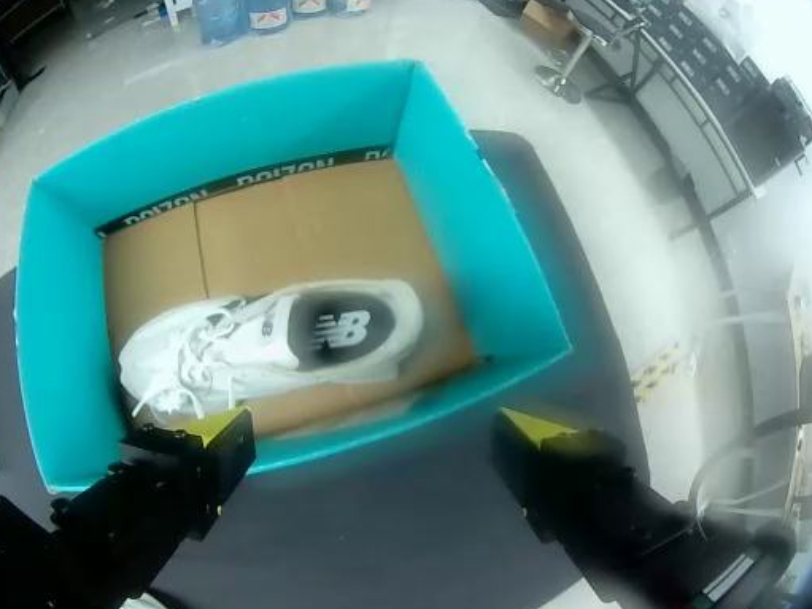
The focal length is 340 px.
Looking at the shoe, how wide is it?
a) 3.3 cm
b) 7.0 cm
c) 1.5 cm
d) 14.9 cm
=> b) 7.0 cm
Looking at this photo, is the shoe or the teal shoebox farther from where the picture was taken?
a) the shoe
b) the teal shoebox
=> b) the teal shoebox
